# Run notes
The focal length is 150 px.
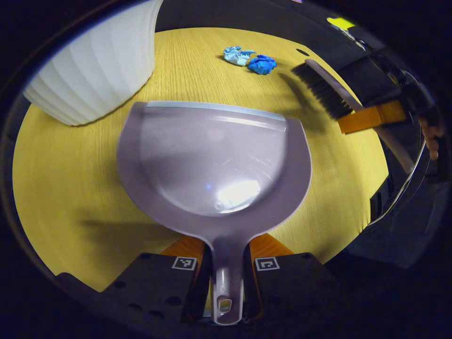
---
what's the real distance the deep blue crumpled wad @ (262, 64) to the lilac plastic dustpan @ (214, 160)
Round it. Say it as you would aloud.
twenty-two centimetres

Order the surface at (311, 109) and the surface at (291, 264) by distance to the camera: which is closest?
the surface at (291, 264)

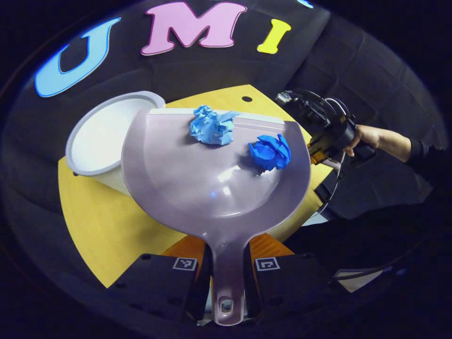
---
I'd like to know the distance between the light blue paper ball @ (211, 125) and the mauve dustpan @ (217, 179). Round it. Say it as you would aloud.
seven centimetres

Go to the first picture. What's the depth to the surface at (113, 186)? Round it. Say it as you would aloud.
fourteen centimetres

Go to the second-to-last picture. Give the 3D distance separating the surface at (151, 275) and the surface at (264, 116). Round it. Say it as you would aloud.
twenty centimetres

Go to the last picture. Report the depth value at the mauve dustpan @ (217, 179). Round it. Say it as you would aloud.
sixteen centimetres

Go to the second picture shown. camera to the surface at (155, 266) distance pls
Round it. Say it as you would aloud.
six centimetres

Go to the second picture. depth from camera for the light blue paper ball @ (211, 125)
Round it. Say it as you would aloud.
sixteen centimetres

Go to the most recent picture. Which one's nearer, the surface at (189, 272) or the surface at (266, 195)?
the surface at (189, 272)

